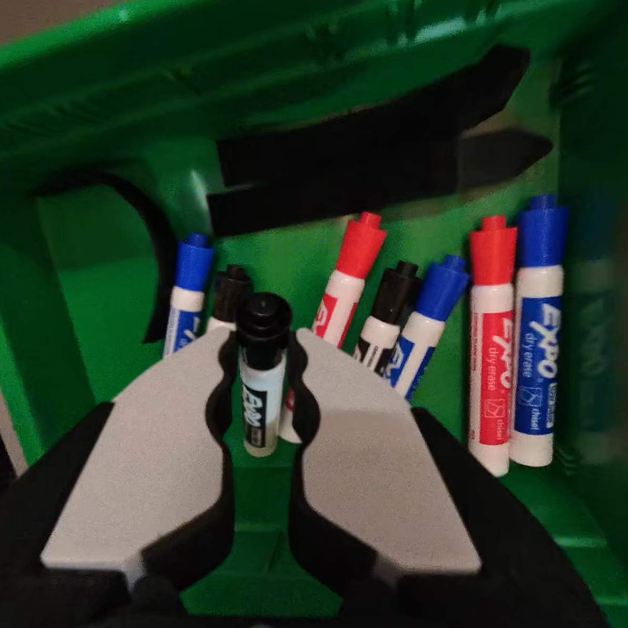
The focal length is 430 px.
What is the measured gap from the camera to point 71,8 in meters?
0.22

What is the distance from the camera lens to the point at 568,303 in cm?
19.9

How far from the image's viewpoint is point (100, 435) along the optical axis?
0.262ft

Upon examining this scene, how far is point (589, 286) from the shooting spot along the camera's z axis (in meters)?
0.18

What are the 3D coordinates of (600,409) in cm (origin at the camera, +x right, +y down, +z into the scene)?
(11.1, 4.0, 17.9)

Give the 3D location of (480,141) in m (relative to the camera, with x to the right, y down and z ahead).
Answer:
(0.066, -0.068, 0.193)

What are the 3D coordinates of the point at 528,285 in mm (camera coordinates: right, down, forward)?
(89, -10, 195)

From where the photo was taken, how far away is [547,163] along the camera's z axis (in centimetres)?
20.0

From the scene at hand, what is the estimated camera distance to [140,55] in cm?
13.3

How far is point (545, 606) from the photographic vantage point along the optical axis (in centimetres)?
6.0

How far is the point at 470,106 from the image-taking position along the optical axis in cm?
17.8

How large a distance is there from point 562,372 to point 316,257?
0.12 m

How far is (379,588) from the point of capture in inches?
2.28
